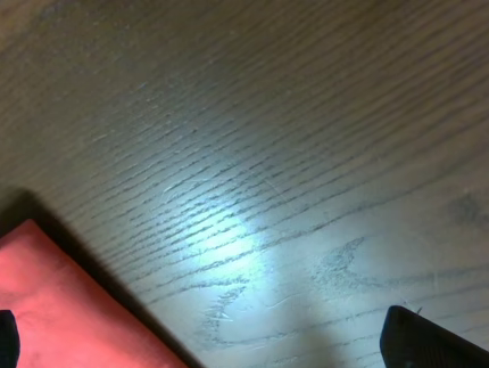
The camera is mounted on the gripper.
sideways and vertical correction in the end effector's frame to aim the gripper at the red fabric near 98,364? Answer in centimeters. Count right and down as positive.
[-7.0, 13.8]
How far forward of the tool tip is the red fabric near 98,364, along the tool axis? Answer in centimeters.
11.5
